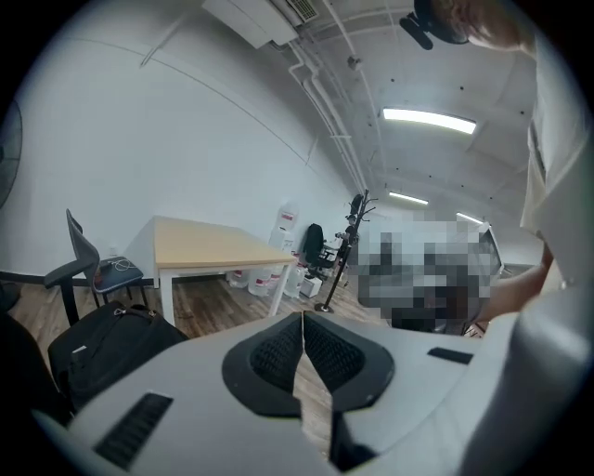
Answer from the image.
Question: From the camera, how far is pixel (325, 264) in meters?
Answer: Roughly 2.79 meters

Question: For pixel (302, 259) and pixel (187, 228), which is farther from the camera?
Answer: Pixel (302, 259)

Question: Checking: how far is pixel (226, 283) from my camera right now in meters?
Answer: Roughly 1.73 meters

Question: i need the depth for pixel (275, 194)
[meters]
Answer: Roughly 2.08 meters

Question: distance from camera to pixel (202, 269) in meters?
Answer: Roughly 0.62 meters

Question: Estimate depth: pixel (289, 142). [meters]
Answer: Roughly 1.93 meters

